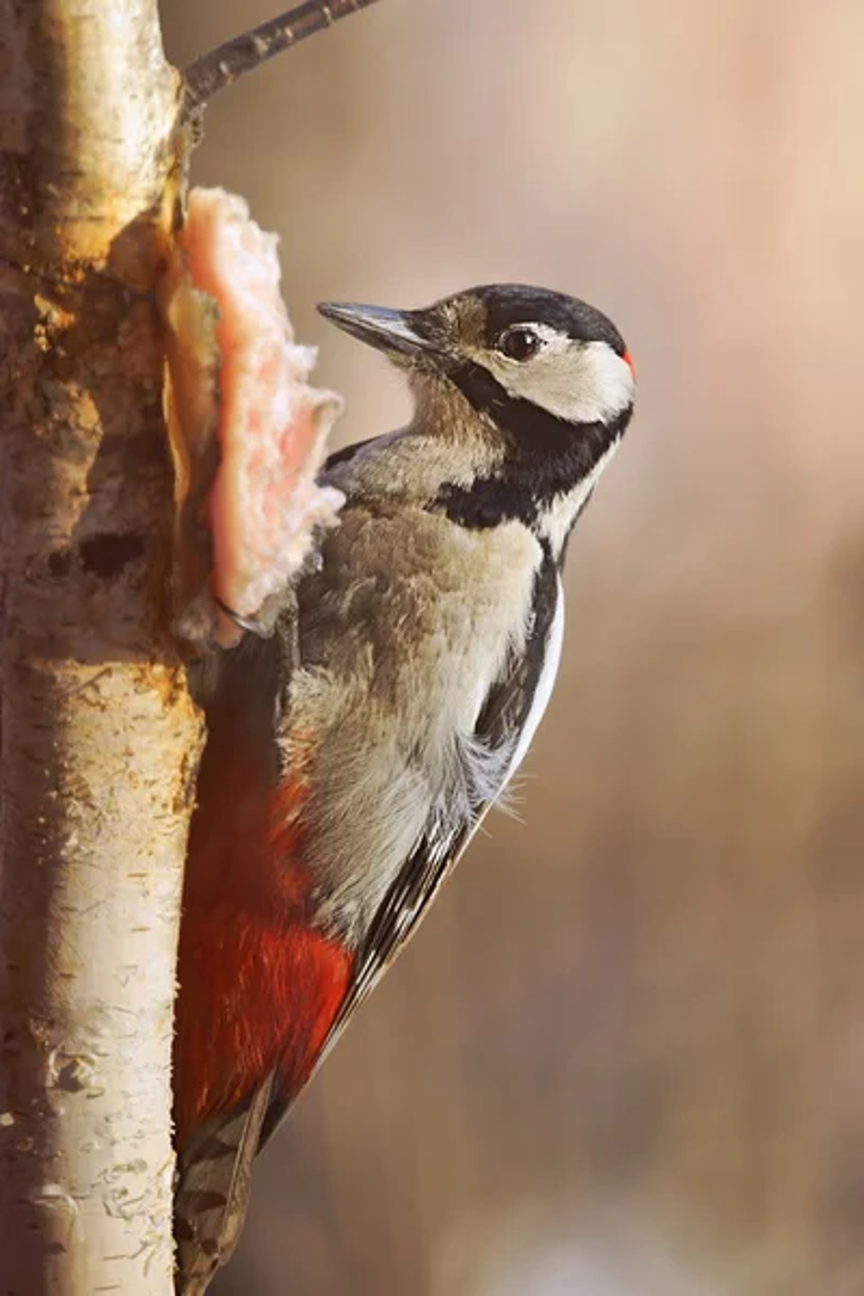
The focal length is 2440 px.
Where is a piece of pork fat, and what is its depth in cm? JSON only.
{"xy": [238, 422], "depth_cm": 43.4}
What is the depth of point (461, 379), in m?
0.582
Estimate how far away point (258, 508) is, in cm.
43.8
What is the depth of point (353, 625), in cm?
55.2
